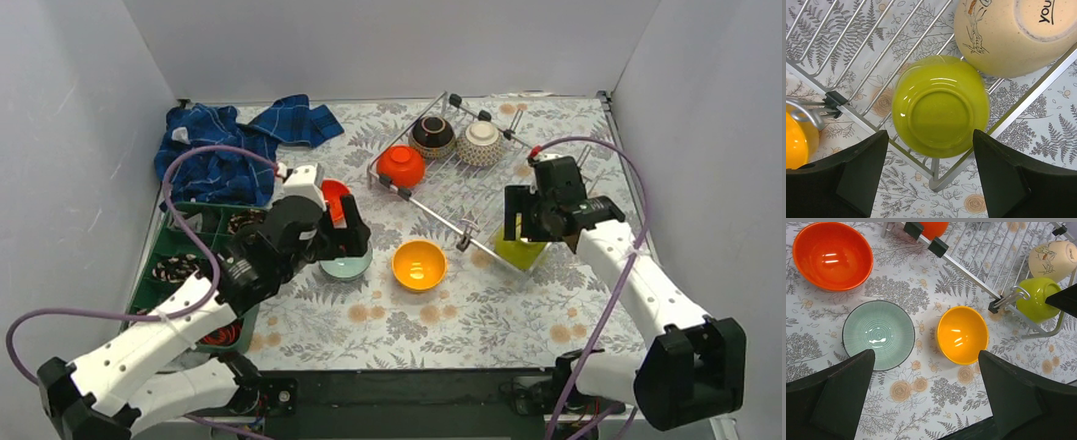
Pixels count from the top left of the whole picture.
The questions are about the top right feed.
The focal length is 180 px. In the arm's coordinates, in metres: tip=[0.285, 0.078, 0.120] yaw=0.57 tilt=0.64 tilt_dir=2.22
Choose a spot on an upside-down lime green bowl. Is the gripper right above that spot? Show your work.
Upside-down lime green bowl: pixel (940, 106)
Where the gripper would land: (931, 129)
Error right in the picture ≈ 0.009 m
Error up in the picture ≈ 0.021 m
Picture right, in the arm's axes = (cos(yaw), sin(yaw)) = (cos(0.57), sin(0.57)) = (0.842, 0.540)
Picture up, in the arm's axes = (-sin(yaw), cos(yaw)) = (-0.540, 0.842)
Move = error right × picture right + error up × picture up = 0.009 × (0.842, 0.540) + 0.021 × (-0.540, 0.842) = (-0.004, 0.023) m
New position = tip + move = (0.285, 0.078) + (-0.004, 0.023) = (0.281, 0.101) m
Distance to move = √((-0.004)² + 0.023²) = 0.023 m
Lined up (within 0.02 m)? 0.023 ≥ 0.02, so no
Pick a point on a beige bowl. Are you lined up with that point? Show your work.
Beige bowl: pixel (1022, 31)
Where the gripper would land: (931, 129)
Error right in the picture ≈ 0.066 m
Error up in the picture ≈ 0.079 m
Picture right, in the arm's axes = (cos(yaw), sin(yaw)) = (cos(0.57), sin(0.57)) = (0.842, 0.540)
Picture up, in the arm's axes = (-sin(yaw), cos(yaw)) = (-0.540, 0.842)
Move = error right × picture right + error up × picture up = 0.066 × (0.842, 0.540) + 0.079 × (-0.540, 0.842) = (0.013, 0.102) m
New position = tip + move = (0.285, 0.078) + (0.013, 0.102) = (0.298, 0.180) m
Distance to move = √(0.013² + 0.102²) = 0.103 m
Lined up (within 0.02 m)? 0.103 ≥ 0.02, so no
